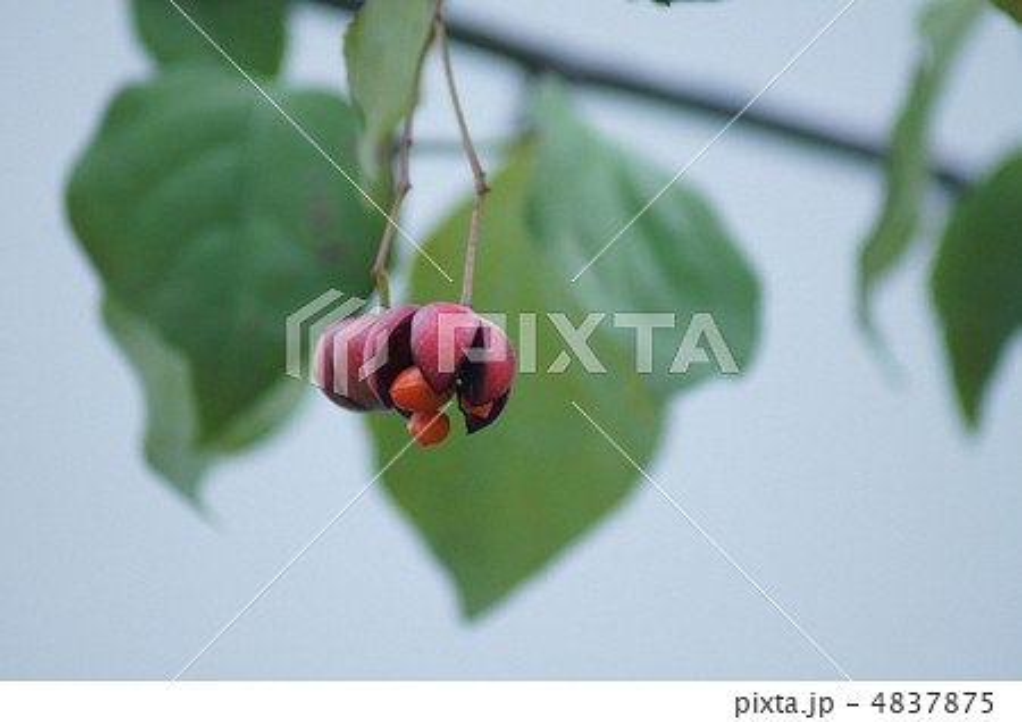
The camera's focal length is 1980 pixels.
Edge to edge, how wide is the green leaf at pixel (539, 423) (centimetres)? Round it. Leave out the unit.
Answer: 3
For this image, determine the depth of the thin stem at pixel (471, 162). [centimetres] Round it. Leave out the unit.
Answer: 19
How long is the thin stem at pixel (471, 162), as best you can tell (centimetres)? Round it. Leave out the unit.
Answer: 3
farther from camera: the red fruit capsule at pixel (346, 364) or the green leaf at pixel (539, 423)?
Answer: green leaf
